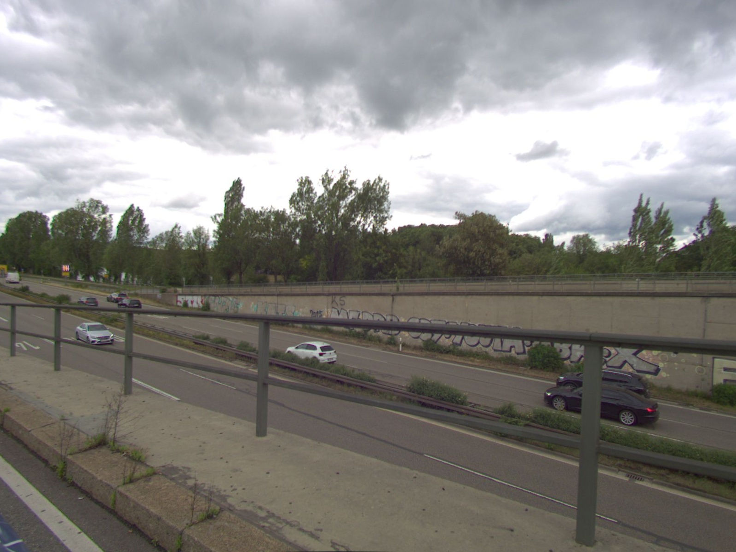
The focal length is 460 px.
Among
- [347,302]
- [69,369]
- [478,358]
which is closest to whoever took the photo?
[69,369]

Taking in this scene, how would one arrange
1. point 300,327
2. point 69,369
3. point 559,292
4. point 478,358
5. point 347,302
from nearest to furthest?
1. point 69,369
2. point 559,292
3. point 478,358
4. point 347,302
5. point 300,327

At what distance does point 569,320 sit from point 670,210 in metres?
20.3

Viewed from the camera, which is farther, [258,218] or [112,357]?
[258,218]

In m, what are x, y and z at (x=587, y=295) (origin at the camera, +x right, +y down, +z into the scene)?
(14.43, 1.22, 31.29)

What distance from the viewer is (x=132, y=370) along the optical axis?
2734cm

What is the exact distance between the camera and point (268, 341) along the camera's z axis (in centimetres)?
4093

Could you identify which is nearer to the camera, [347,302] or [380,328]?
[380,328]

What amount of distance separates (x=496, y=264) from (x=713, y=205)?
667 inches

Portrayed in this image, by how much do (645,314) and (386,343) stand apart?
19.5m

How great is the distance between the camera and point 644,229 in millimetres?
38721

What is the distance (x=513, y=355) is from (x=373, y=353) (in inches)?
419

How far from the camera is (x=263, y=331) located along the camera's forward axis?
47021 mm

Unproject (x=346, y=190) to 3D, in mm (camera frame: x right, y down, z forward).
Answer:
(-3101, -11496, 63148)

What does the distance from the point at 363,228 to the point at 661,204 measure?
35830 millimetres

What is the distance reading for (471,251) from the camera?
1823 inches

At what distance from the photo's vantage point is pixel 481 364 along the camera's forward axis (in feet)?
112

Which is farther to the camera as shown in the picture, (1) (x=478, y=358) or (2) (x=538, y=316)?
(1) (x=478, y=358)

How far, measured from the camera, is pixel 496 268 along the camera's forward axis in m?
45.7

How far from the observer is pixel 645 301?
96.7 ft

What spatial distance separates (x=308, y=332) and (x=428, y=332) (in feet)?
44.6

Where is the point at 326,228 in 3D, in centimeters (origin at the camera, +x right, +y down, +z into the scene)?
(-565, -611, 6100)

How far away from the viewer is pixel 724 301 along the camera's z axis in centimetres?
2718
